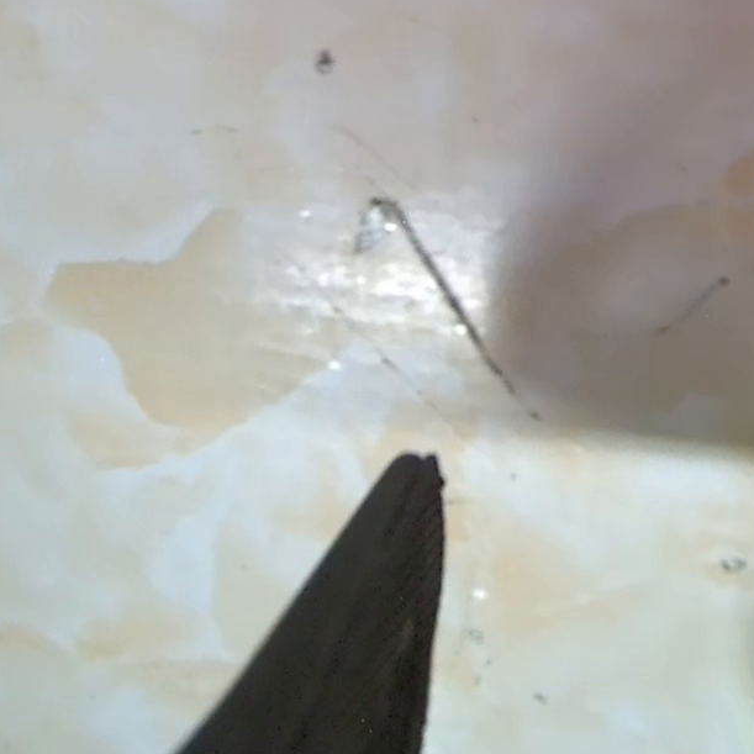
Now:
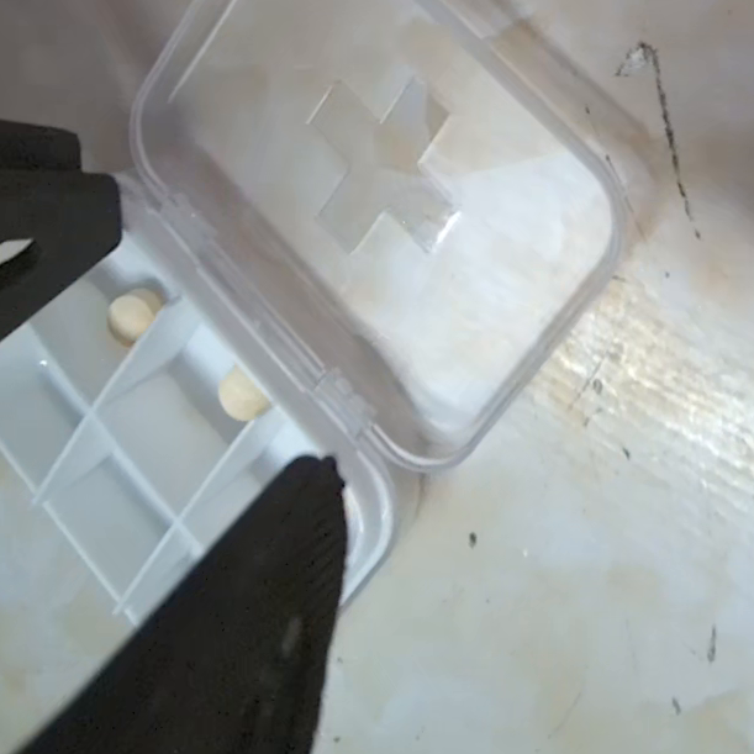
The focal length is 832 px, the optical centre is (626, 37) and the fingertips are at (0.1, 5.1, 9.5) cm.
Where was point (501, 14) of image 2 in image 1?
[173, 223]
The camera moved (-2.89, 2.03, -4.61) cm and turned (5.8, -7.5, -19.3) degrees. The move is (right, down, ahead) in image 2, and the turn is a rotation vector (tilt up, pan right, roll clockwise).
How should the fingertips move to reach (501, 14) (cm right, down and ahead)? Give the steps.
Same point in image 1: (173, 223)
Lens distortion: small
Without the rotation = (173, 223) rotated by (-5.8, 7.5, 19.3) degrees = (250, 160)
Parallax in x = 250 - 501 = -251 px
Pixels from centre = 250 - 626 = -376 px
Depth = (focal length * move right - pixels from centre * move ahead) / parallax = (832 * (-2.89) - (-376) * (-4.61)) / (-251) = (-2404.48 - 1733.36) / (-251) = -4137.84 / (-251) = 16.5 cm
Right of the camera = (x - centre x) * depth / focal length = (501 - 626) * 16.5 / 832 = -2.5 cm
Down from the camera = (y - centre y) * depth / focal length = (14 - 37) * 16.5 / 832 = -0.5 cm
Offset = (right, down, depth) - fingertips = (-2.5, -0.5, 16.5) - (0.1, 5.1, 9.5) = (-2.6, -5.6, 7.0) cm
Would closing now pinch that exact spot? no
